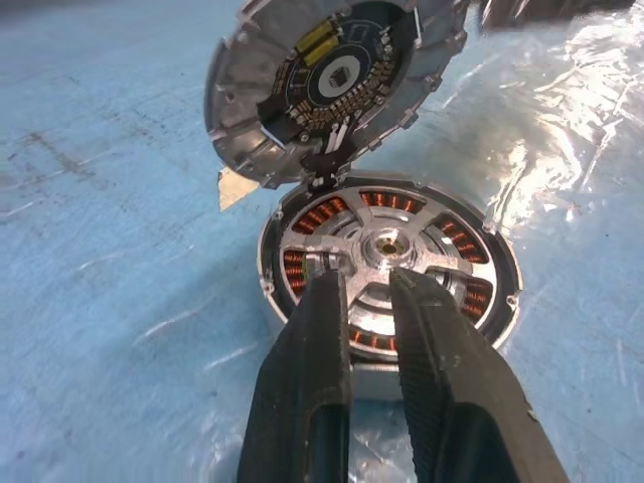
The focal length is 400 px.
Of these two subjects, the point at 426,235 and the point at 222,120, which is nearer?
the point at 222,120

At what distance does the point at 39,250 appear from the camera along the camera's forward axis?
170mm

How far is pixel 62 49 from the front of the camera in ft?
0.958

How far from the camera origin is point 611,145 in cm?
26.0

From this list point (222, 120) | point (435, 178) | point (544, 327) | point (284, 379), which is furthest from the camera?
point (435, 178)

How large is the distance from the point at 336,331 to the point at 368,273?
0.202ft

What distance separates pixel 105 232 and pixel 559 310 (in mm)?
204

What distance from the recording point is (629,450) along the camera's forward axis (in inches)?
5.22

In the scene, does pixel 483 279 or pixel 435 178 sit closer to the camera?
pixel 483 279

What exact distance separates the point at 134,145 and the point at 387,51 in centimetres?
16.0

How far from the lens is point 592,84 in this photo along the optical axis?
0.321 meters

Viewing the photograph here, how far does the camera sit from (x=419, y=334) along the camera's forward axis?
0.244 feet

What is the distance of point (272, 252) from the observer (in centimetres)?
13.9

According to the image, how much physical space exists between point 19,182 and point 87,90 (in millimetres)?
92

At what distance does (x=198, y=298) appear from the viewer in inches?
6.31

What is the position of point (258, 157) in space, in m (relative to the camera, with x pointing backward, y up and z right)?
(-0.128, 0.028, -0.021)

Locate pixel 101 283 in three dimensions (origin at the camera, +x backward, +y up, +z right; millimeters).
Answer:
(-161, -16, -91)

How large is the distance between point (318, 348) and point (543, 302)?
141 mm

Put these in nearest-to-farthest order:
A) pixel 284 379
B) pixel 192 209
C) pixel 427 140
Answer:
pixel 284 379 < pixel 192 209 < pixel 427 140

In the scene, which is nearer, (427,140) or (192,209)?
(192,209)

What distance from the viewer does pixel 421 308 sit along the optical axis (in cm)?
7.9

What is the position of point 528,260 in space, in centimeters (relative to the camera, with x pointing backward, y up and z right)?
(-18.6, -0.7, 9.8)

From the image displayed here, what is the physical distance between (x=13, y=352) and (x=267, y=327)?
9.1cm
